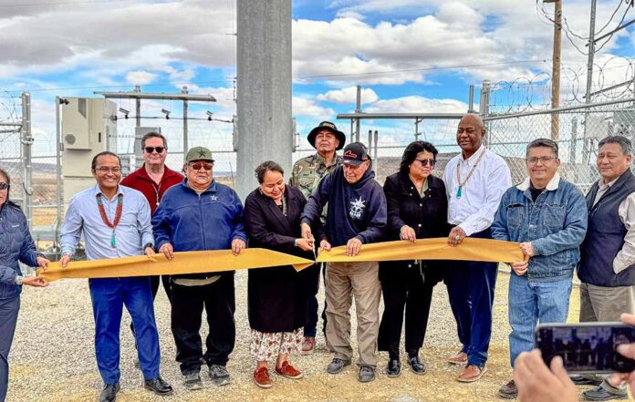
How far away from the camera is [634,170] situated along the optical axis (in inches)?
326

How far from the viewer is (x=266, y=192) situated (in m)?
4.60

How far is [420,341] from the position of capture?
4988 mm

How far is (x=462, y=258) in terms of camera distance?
4.65 metres

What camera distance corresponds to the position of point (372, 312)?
4773mm

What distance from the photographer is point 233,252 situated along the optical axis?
4516 mm

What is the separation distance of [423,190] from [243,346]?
9.18 feet

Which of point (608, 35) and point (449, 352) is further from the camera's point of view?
point (608, 35)

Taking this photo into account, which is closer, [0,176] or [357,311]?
[0,176]

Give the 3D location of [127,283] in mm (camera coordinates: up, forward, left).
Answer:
(-737, 4371, 1688)

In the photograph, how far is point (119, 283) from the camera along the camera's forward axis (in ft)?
14.2

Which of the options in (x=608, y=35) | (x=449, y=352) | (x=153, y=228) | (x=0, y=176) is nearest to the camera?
(x=0, y=176)

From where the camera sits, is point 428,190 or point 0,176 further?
point 428,190

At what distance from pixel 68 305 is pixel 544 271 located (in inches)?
265

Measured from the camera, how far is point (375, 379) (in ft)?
15.6

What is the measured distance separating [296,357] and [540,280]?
103 inches

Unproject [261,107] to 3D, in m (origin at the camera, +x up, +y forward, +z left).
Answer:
(1.65, 8.67, 0.99)

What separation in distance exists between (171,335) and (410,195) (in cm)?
351

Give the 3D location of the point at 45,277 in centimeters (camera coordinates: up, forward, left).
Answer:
(-66, 423, 234)

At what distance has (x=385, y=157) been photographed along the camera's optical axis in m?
11.9

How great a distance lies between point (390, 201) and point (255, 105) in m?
4.61

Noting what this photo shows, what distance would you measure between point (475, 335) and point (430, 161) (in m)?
1.75

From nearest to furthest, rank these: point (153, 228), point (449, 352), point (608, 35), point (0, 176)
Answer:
1. point (0, 176)
2. point (153, 228)
3. point (449, 352)
4. point (608, 35)
